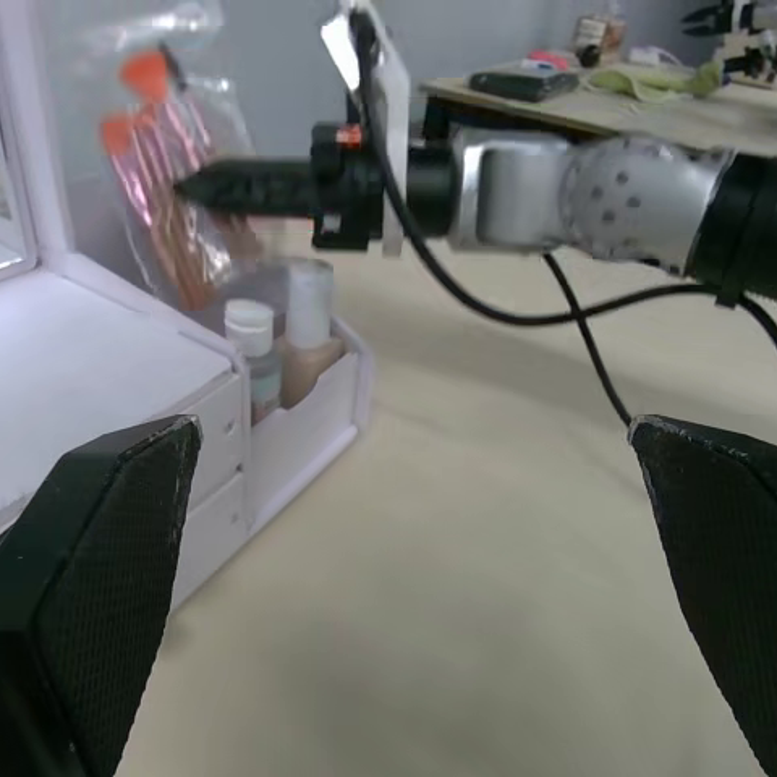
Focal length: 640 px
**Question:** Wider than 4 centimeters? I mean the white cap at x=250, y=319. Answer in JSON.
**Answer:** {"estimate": false}

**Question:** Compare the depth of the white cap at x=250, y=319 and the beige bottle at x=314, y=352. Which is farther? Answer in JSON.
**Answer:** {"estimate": "beige bottle"}

